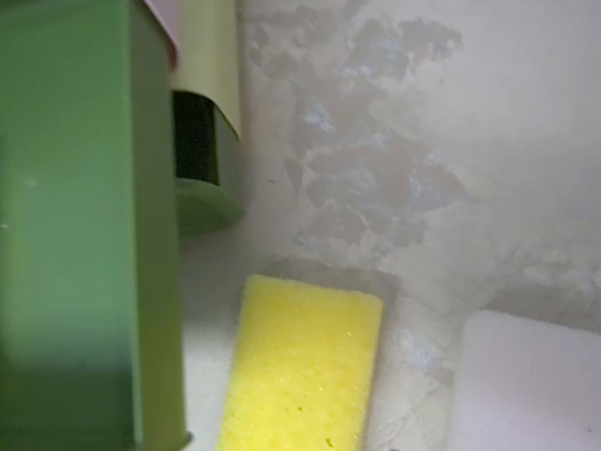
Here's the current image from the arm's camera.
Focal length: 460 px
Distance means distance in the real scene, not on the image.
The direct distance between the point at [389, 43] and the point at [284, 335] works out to 6.8 inches.
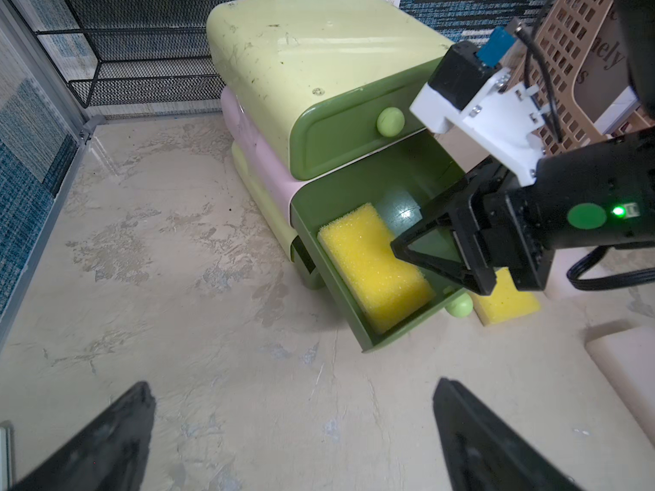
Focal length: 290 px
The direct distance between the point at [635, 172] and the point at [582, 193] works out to 0.8 inches.
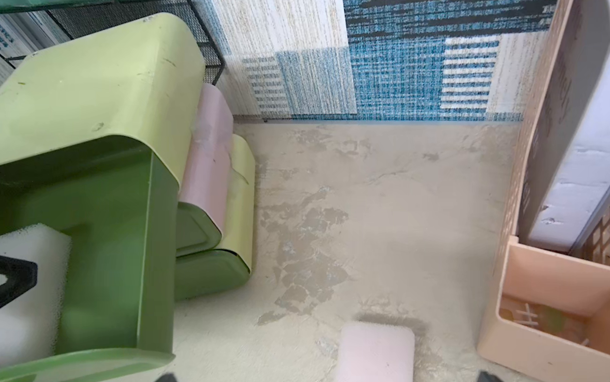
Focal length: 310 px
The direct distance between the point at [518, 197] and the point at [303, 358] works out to 10.0 inches.
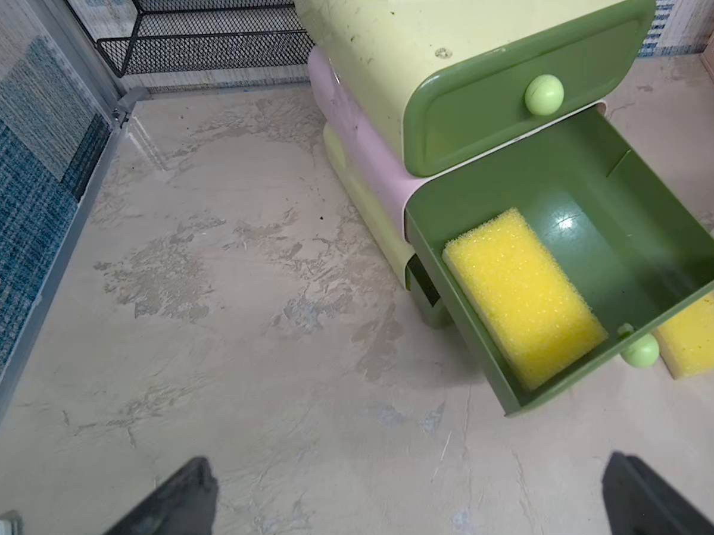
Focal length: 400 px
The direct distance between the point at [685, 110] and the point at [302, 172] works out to 20.3 inches.
